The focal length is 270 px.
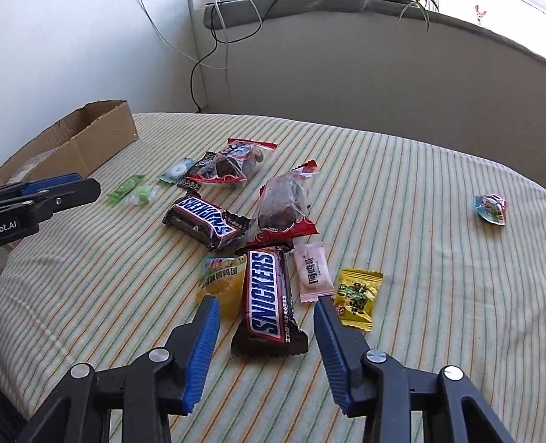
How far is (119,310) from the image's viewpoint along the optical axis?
16.1 cm

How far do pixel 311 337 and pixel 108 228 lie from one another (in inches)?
8.02

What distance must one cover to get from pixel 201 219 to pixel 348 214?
11.5cm

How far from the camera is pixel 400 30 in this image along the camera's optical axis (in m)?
0.429

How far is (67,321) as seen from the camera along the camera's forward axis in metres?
0.151

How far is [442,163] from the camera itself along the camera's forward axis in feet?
0.843

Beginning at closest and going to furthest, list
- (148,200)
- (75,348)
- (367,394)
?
(367,394) → (75,348) → (148,200)

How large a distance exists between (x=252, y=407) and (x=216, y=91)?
751 mm

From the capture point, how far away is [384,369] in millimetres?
64

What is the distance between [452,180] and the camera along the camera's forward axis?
0.776ft

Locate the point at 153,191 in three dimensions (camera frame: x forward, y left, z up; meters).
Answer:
(0.250, 0.119, 0.031)

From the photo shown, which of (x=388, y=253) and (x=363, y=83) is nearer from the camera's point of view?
(x=388, y=253)

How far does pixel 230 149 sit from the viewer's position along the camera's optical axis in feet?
0.789

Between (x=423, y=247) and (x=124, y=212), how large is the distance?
26.8cm

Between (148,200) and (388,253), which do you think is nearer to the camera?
(388,253)

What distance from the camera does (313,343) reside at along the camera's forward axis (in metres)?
0.140

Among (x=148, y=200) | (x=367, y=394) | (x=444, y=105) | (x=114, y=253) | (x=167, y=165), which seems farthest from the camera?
(x=444, y=105)

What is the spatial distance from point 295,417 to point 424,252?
0.144 m

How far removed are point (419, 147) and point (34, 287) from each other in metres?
0.437

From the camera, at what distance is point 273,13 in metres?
0.508

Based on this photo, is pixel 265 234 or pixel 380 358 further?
pixel 265 234

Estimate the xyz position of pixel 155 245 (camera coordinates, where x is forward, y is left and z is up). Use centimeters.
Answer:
(20.5, 9.6, -1.9)

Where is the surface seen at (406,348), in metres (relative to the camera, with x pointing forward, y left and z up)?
(0.130, -0.078, -0.072)
